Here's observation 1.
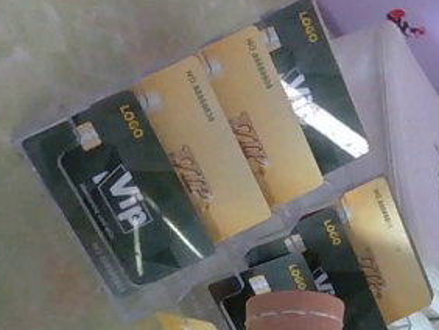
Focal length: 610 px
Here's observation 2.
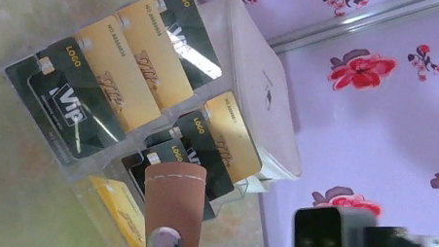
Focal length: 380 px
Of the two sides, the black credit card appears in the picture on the left.
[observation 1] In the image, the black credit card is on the left.
